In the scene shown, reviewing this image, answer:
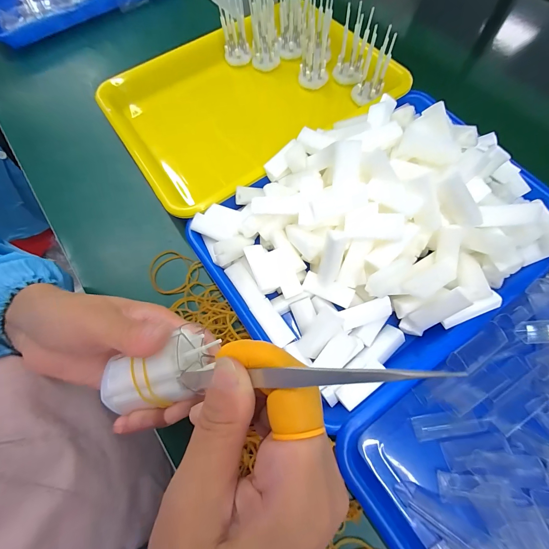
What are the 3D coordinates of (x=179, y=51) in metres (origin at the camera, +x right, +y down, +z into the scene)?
(-0.130, -0.306, 0.378)

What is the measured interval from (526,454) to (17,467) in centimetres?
34.5

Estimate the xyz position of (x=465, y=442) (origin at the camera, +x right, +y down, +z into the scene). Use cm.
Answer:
(15.2, 13.4, 22.0)

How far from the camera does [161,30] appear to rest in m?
0.506

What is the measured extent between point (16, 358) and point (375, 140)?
0.321m

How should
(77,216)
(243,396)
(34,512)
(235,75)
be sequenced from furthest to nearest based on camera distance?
(77,216), (235,75), (34,512), (243,396)

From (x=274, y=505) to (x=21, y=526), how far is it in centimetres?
16.2

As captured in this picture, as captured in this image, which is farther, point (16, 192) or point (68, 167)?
point (16, 192)

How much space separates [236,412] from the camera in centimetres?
10.8

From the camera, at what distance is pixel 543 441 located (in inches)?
8.36

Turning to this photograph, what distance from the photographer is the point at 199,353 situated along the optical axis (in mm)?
149

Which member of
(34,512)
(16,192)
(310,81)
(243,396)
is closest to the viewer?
(243,396)

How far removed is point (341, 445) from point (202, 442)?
5.64 inches

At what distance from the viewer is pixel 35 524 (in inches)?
6.07

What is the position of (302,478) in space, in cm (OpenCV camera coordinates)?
(0.9, 6.7, 9.1)

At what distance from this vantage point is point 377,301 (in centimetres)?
24.1

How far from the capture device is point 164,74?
38.2 centimetres

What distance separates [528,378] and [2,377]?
390mm

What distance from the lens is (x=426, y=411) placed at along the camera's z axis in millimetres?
233

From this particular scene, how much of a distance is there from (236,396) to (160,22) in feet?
2.207

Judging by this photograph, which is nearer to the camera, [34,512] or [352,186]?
[34,512]

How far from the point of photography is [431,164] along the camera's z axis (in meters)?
0.241
